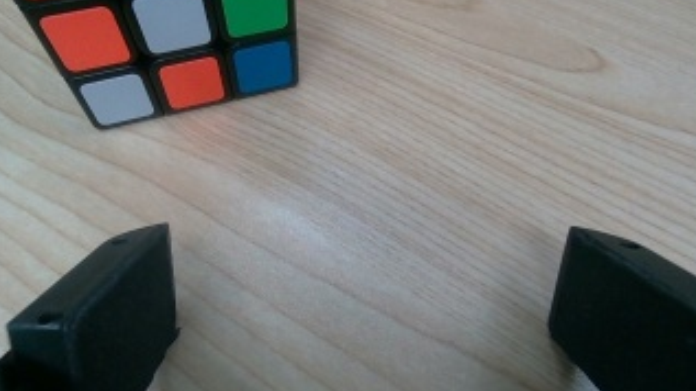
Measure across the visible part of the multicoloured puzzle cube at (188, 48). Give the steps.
Physical size: about 5.5 cm
Opposite edges: (47, 48), (295, 48)
Apparent size = 295 - 47 = 248 px
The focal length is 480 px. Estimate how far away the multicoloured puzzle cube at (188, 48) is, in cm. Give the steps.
Depth = focal length * physical size / apparent size = 480 * 5.5 / 248 = 10.6 cm
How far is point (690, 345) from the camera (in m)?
0.061
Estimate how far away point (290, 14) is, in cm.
11.1
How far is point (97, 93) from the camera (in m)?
0.113
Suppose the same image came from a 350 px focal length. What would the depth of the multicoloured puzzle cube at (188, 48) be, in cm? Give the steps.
Depth = focal length * physical size / apparent size = 350 * 5.5 / 248 = 7.8 cm
